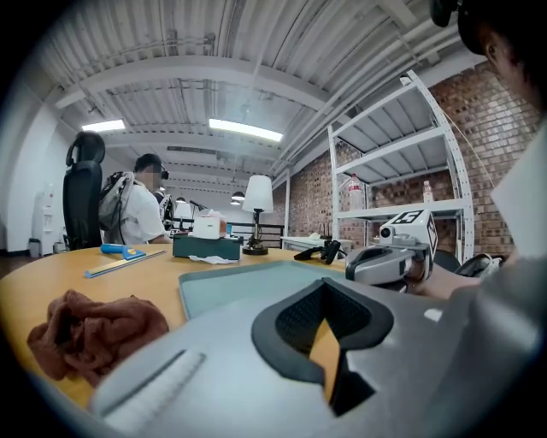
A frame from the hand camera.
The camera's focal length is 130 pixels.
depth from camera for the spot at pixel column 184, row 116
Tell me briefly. About 188.6 cm.
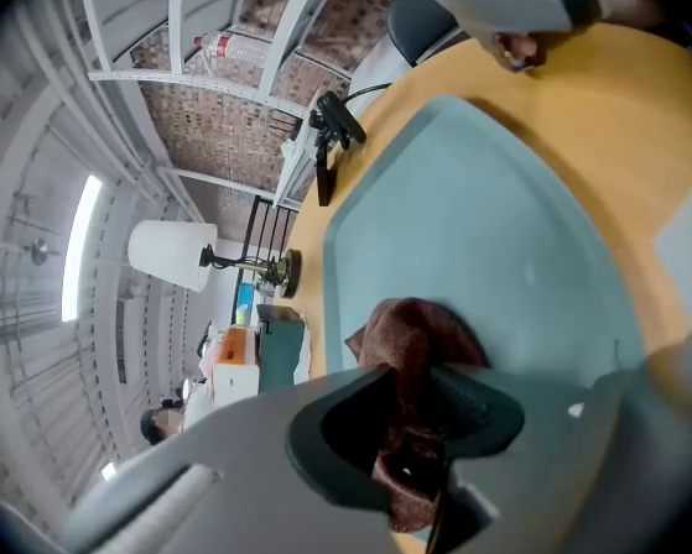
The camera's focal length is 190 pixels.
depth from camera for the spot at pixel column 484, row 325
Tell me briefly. About 9.4 cm.
